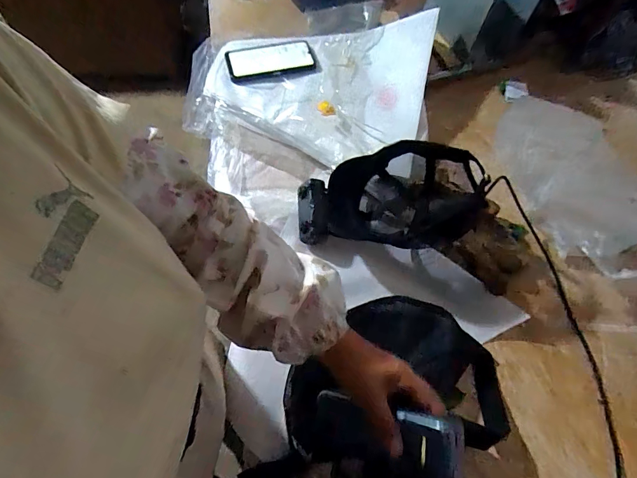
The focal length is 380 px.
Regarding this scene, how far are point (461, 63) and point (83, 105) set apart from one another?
762 mm

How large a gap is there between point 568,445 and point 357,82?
68.0cm

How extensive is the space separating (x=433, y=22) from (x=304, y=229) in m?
0.495

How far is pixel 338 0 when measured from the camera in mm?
839

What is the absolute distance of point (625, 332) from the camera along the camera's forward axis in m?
0.601

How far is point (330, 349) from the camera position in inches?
15.24

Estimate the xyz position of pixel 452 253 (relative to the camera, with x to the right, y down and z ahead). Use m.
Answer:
(0.210, 0.022, 0.604)

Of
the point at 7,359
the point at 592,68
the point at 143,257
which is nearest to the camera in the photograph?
the point at 7,359

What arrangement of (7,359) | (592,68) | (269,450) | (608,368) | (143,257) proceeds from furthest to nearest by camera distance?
(592,68) > (608,368) > (269,450) > (143,257) > (7,359)

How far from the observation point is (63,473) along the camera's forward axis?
22.0 cm

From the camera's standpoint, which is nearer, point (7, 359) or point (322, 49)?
point (7, 359)

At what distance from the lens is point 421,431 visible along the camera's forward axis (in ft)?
1.183

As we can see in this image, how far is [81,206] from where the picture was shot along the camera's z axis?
240mm

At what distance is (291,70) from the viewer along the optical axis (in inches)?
29.97

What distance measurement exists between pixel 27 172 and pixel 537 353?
0.643 meters

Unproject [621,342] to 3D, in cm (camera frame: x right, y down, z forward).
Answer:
(46.7, 16.0, 59.4)

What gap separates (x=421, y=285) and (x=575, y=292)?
25.4 cm

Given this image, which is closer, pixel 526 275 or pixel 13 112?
pixel 13 112

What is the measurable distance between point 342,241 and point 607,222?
0.424m

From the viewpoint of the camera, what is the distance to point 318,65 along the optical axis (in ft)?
2.515

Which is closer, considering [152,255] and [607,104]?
[152,255]

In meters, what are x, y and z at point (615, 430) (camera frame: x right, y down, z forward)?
(0.413, 0.266, 0.535)

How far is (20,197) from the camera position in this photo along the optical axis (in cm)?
20.7
